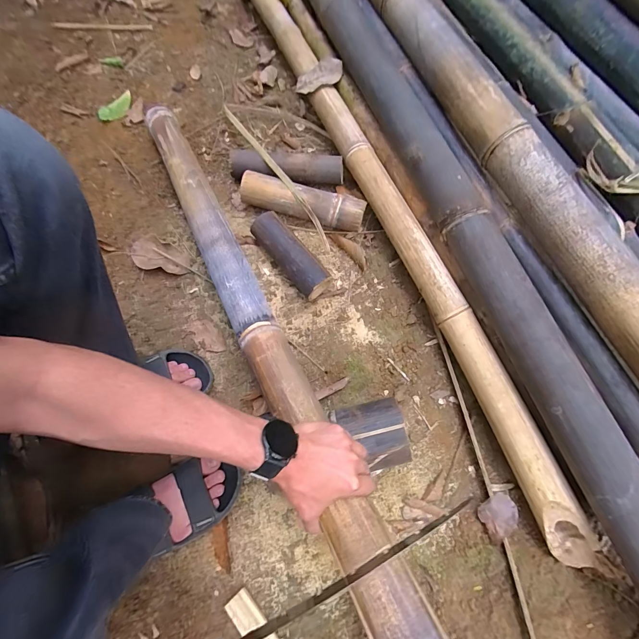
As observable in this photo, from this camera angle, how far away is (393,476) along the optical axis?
21.19 inches

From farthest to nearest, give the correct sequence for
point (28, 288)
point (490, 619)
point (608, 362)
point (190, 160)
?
point (190, 160) → point (608, 362) → point (490, 619) → point (28, 288)

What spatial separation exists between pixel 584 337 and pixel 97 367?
26.64 inches

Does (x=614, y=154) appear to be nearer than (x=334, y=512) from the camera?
No

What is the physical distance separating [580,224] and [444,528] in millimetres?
528

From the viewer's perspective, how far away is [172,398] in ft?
1.002

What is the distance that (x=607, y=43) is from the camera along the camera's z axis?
0.693 meters

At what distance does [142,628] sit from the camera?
1.577ft

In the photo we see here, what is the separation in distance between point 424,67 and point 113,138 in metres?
0.704

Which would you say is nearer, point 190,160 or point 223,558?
point 223,558

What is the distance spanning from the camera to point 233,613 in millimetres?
484

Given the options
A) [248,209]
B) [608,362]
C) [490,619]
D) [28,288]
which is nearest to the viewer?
[28,288]

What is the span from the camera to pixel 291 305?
0.635 m

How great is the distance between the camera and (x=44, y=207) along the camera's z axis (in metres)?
0.261

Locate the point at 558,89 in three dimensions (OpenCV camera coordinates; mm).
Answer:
(502, -483, 685)

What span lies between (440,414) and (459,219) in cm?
32.9

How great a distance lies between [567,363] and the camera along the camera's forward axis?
0.445 m

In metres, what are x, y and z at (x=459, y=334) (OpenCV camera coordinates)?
(0.230, 0.024, 0.536)

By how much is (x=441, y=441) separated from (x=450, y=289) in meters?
0.258

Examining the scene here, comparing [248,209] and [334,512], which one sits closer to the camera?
[334,512]

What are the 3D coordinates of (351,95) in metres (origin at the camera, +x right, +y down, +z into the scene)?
(0.070, -0.482, 0.703)

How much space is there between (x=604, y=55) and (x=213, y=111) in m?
0.867

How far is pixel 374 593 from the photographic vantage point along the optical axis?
33.9cm
